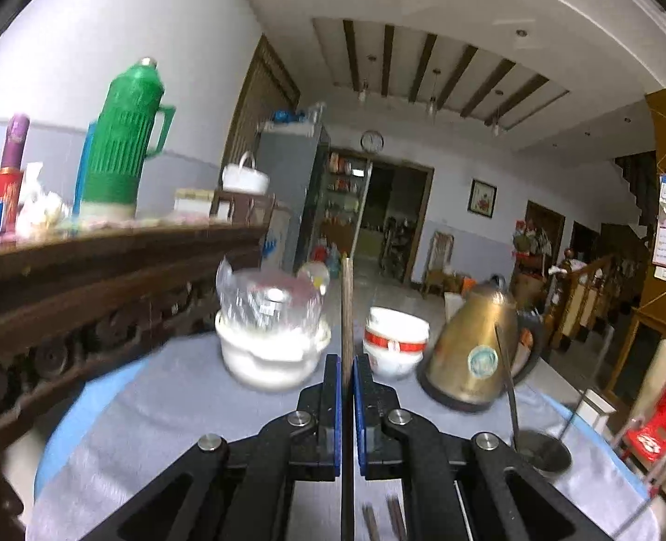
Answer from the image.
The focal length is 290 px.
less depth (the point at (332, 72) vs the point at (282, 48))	The point at (282, 48).
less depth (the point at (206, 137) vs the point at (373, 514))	The point at (373, 514).
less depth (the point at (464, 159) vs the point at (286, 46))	The point at (286, 46).
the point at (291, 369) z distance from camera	0.38 metres.
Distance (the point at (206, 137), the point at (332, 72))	2.13 metres.
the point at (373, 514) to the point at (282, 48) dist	3.52 metres.
